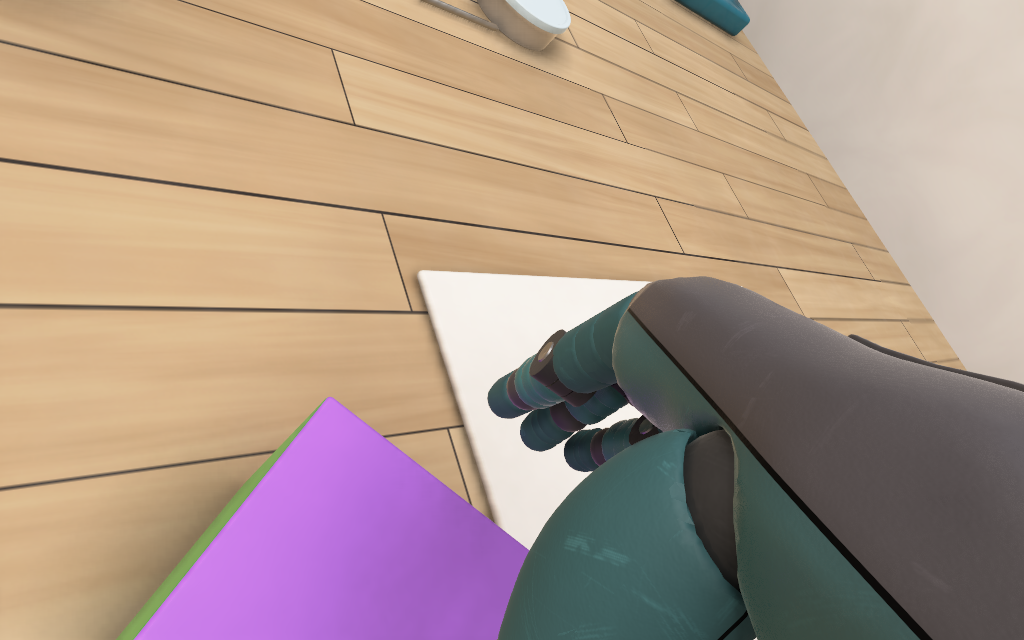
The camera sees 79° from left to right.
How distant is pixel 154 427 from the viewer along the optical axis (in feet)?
0.900

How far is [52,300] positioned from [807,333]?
31.0 centimetres

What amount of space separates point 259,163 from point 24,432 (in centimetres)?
20.3

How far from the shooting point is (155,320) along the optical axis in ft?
0.978

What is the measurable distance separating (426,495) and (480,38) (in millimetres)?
556

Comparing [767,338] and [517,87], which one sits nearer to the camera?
[767,338]

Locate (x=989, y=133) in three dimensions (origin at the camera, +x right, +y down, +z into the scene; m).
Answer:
(1.132, -0.442, 1.466)

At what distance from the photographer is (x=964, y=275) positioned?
4.923 ft

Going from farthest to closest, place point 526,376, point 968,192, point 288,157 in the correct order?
point 968,192
point 288,157
point 526,376

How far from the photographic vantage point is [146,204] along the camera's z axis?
1.069ft

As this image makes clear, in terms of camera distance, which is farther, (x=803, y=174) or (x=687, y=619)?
(x=803, y=174)

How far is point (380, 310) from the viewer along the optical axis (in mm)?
385

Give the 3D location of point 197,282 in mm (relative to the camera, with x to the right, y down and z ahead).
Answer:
(-163, -19, 321)

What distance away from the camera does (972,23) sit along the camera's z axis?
4.894ft

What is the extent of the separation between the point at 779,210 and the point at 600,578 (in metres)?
0.989

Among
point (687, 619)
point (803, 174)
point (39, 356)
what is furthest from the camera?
point (803, 174)

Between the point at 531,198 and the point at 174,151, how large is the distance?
0.952 feet

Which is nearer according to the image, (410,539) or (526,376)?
(526,376)

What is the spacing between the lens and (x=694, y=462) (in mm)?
82

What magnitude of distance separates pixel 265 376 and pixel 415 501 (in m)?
0.139

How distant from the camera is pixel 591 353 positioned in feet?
0.485

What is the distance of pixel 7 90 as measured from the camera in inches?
12.27

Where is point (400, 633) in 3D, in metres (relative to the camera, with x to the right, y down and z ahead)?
(-0.035, 0.098, 0.193)
